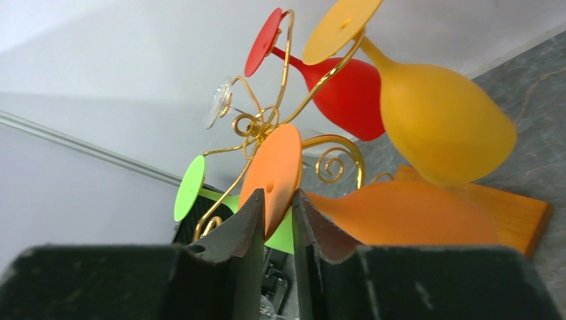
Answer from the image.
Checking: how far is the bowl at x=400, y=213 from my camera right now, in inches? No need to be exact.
about 7 inches
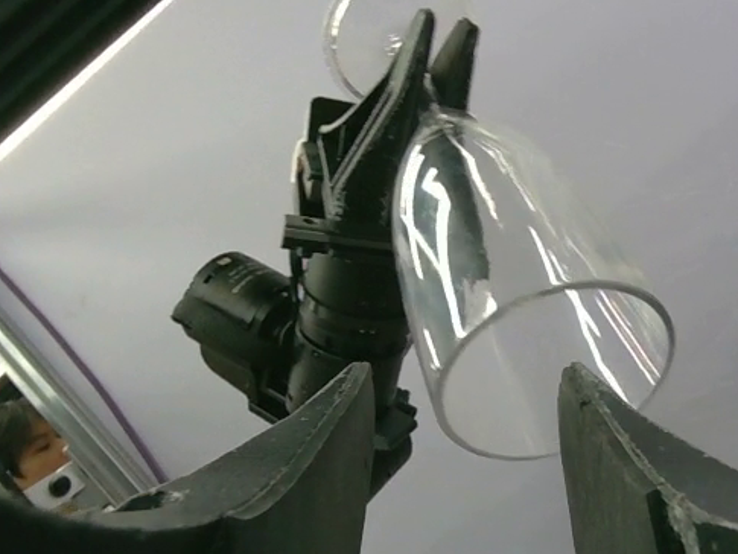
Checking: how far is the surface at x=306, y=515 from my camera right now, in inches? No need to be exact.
about 3 inches
